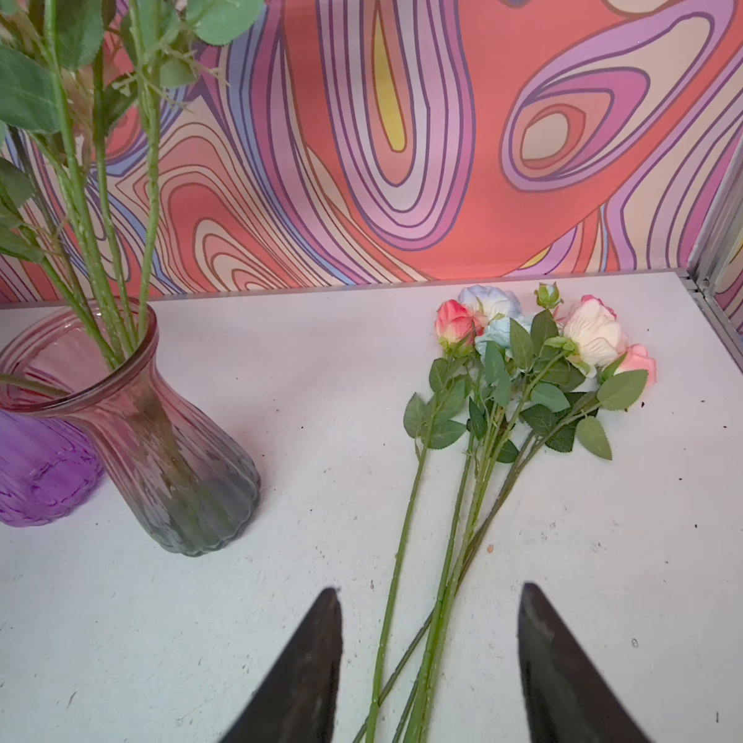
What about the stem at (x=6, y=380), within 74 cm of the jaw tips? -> yes
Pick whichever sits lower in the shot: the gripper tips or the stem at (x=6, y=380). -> the gripper tips
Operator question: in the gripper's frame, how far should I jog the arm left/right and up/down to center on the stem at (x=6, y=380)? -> left by 25.0 cm and down by 3.1 cm
